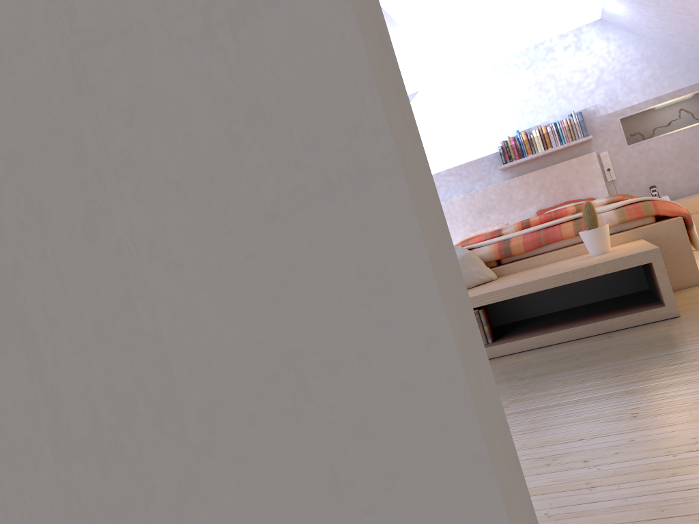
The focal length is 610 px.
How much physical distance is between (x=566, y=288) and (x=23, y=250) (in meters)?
2.72

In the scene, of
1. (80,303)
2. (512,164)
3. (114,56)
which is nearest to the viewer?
(114,56)

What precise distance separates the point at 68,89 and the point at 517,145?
544 cm

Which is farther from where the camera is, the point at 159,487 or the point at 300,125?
the point at 159,487

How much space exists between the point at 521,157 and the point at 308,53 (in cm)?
542

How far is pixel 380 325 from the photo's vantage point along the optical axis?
0.93 meters

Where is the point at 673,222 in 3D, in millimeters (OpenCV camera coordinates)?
(1656, -204, 3095)

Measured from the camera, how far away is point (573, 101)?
5.99 meters

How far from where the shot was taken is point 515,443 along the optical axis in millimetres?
1684

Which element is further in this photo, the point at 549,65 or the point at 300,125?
the point at 549,65

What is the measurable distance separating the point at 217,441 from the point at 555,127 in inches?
219

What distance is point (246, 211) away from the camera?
99 centimetres

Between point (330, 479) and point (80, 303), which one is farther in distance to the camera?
point (80, 303)

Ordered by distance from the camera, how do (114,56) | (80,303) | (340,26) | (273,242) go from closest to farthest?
(340,26) < (273,242) < (114,56) < (80,303)

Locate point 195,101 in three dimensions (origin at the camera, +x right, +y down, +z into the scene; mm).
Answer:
(-255, -266, 1001)

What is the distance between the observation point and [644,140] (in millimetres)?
5811

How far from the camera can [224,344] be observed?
1.03 metres

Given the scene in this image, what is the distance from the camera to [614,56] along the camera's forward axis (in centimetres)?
583

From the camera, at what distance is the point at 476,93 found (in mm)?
6296

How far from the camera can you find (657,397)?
1.71 meters

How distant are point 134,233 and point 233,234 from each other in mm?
198

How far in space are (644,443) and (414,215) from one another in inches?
37.5

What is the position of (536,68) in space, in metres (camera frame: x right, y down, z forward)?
(1.87, -1.94, 6.08)
